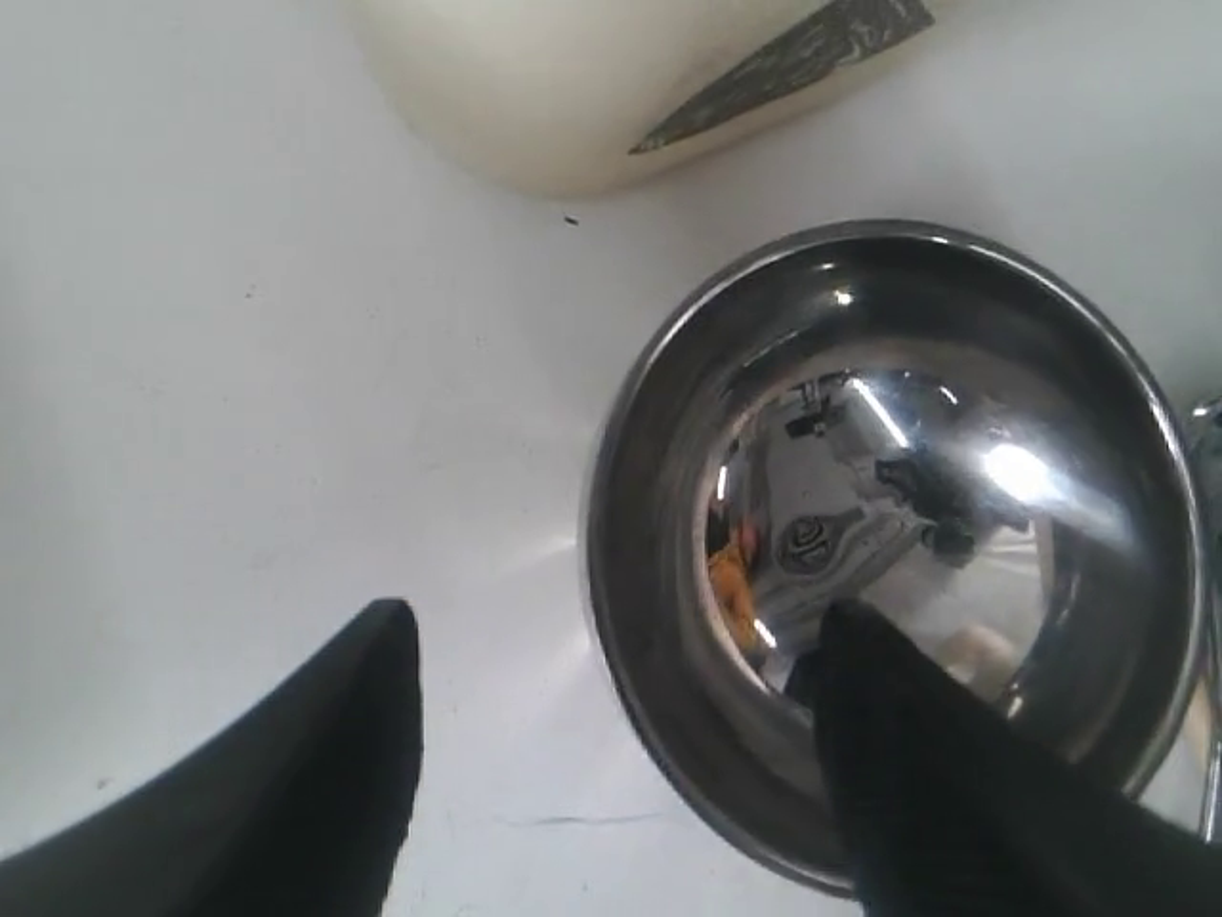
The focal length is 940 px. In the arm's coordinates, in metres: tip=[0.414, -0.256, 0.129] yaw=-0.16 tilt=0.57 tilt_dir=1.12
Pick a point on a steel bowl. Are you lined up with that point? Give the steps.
Steel bowl: at (884, 411)
Going straight down, the gripper lands at: (530, 630)
Offset right in the image: about 0.066 m
Offset up in the image: about 0.046 m
Image right, in the arm's axes = (cos(yaw), sin(yaw)) = (cos(-0.16), sin(-0.16)) = (0.987, -0.159)
Image up, in the arm's axes = (-sin(yaw), cos(yaw)) = (0.159, 0.987)
Move = offset right * image right + offset up * image up = 0.066 * (0.987, -0.159) + 0.046 * (0.159, 0.987) = (0.072, 0.035) m
New position = tip + move = (0.414, -0.256) + (0.072, 0.035) = (0.486, -0.221) m
Length of the move = sqrt(0.072^2 + 0.035^2) = 0.080 m
Lined up (within 0.02 m)? 0.080 >= 0.02, so no
